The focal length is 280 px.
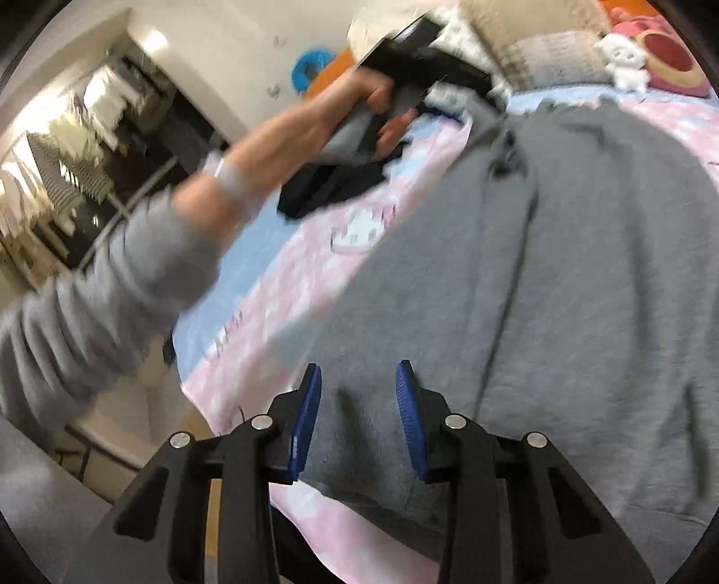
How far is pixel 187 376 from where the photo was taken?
511 mm

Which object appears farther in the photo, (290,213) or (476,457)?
(290,213)

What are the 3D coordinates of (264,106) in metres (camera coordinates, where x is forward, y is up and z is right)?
(1.268, 1.154, -0.562)

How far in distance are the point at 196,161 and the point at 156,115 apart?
2.440 feet

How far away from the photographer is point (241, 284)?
0.645 m

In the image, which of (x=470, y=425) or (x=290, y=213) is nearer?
(x=470, y=425)

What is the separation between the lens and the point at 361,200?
535 mm

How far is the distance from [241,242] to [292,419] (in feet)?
3.149

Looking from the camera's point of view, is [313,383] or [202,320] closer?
[313,383]

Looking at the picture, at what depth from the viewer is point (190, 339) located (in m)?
0.628

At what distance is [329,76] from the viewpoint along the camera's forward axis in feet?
3.029

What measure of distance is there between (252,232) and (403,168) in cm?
60.6

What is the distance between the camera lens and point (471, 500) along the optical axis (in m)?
0.047

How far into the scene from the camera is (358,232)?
1.497 feet

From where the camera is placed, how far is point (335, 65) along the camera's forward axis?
2.857 feet

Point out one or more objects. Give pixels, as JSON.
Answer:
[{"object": "sweater", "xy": [562, 292]}]

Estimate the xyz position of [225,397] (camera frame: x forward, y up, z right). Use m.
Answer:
(0.341, -0.137, -0.189)

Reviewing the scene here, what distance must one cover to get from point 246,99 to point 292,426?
1.759 metres
